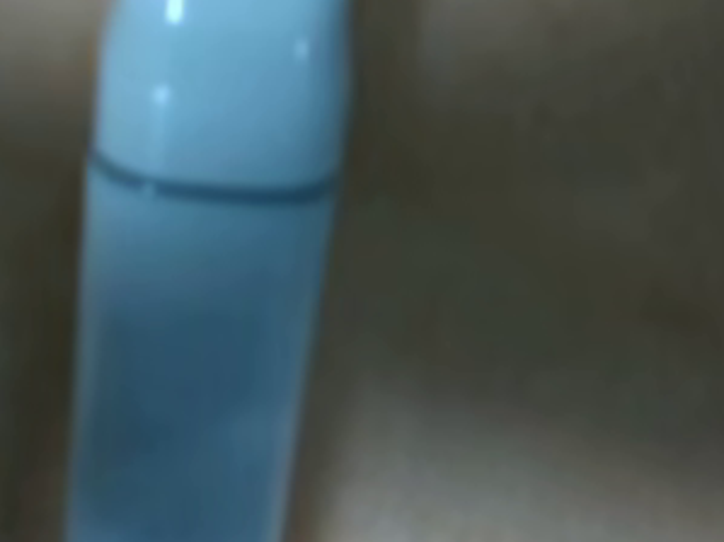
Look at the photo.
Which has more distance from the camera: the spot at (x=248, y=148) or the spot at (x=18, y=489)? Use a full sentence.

Comparing the spot at (x=248, y=148) and the spot at (x=18, y=489), the more distant object is the spot at (x=18, y=489).

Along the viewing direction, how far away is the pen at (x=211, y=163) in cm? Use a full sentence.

The distance from the camera to the pen at (x=211, y=163) is 10.1 cm.

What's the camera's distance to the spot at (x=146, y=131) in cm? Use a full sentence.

The photo places the spot at (x=146, y=131) at a depth of 10.1 cm.

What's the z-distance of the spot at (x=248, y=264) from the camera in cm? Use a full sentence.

The camera's distance to the spot at (x=248, y=264) comes out to 10.5 cm.

